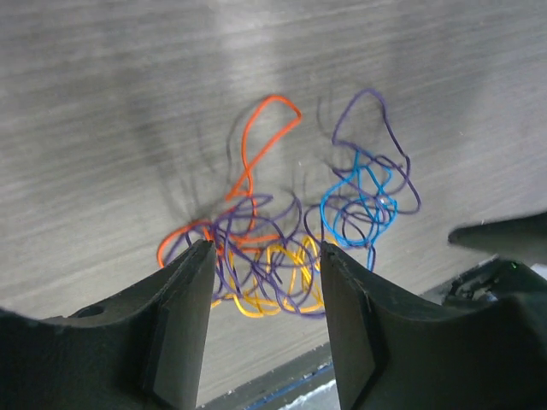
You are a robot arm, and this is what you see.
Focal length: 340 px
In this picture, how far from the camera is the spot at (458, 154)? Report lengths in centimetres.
about 27.6 cm

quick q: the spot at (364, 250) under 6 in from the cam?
no

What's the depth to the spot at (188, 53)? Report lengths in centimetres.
about 14.1 cm

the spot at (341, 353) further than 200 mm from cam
no

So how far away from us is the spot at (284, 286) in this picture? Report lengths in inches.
about 10.8 in

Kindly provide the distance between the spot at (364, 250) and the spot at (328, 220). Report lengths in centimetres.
about 6.8 cm

